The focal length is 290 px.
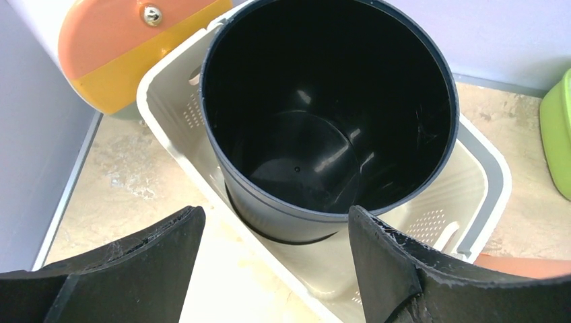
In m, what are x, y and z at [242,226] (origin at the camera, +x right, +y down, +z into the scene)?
(-0.049, 0.064, 0.300)

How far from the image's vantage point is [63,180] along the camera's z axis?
46.5 centimetres

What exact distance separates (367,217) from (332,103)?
1.159 feet

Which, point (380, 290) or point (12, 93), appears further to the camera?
point (12, 93)

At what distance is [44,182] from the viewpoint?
0.445 m

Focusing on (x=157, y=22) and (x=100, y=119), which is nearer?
(x=157, y=22)

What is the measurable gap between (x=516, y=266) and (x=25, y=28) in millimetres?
798

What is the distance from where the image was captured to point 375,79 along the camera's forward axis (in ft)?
1.162

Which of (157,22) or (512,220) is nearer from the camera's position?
(157,22)

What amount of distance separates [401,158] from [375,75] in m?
0.105

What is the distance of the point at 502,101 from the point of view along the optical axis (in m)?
0.587

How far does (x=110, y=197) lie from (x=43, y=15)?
10.12 inches

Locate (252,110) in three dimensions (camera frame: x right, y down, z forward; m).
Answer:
(-0.055, -0.082, 0.437)

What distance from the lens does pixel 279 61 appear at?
14.59 inches

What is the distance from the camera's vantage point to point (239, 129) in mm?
432

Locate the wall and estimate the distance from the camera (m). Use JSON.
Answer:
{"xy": [47, 101], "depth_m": 0.435}

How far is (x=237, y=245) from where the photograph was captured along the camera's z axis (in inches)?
17.68

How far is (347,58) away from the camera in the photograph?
1.172 ft
